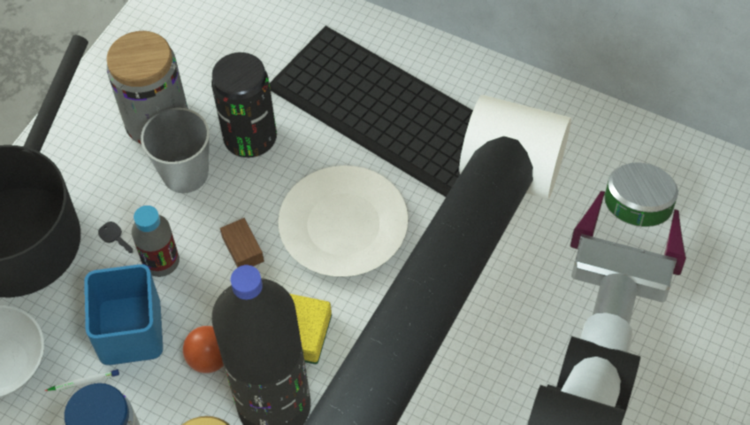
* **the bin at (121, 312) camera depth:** 5 feet
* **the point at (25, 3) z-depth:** 9 feet
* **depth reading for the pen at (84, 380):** 5 feet
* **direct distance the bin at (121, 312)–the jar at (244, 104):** 1 foot
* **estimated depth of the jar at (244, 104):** 5 feet
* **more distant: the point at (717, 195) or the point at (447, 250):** the point at (717, 195)
